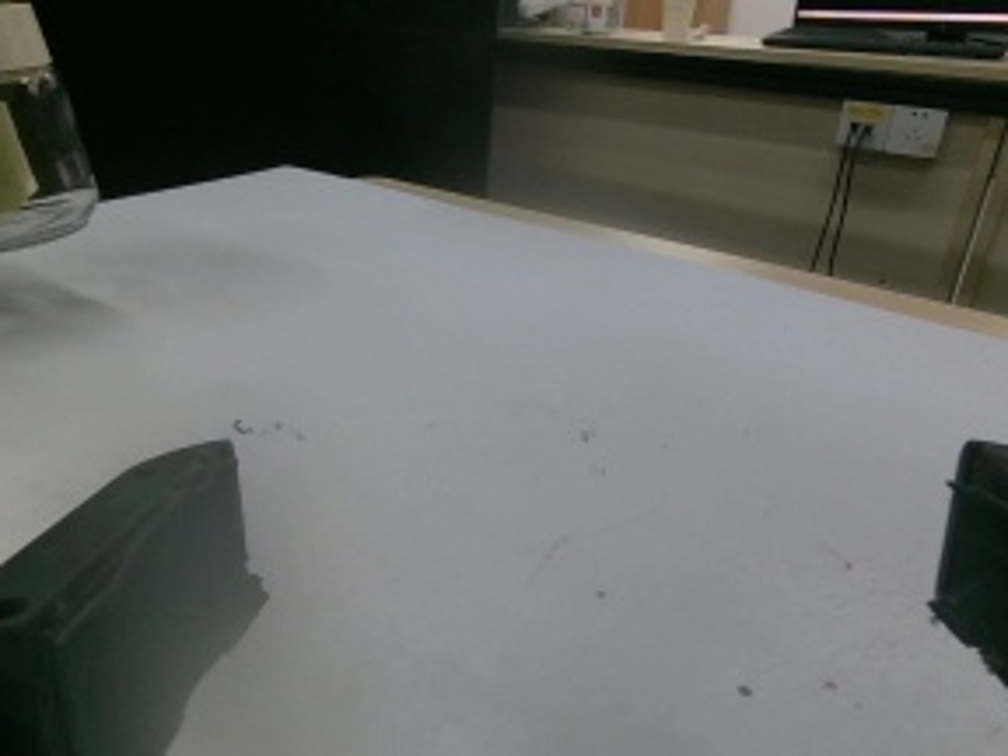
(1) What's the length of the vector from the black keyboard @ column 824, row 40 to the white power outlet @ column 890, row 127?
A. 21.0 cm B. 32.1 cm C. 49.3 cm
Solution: A.
